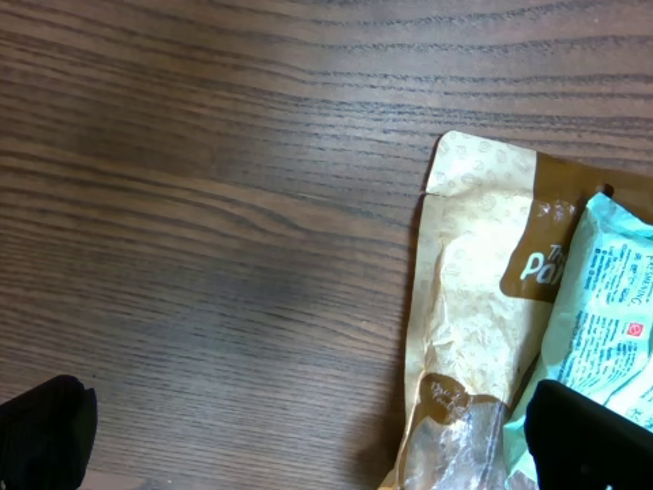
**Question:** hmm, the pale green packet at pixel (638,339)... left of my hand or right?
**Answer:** right

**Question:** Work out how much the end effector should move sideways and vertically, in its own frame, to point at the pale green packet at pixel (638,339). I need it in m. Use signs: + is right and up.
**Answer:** 0.136, -0.038

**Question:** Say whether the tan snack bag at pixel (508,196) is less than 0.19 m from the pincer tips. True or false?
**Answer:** True.

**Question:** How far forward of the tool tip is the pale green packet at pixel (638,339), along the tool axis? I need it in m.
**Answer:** 0.070

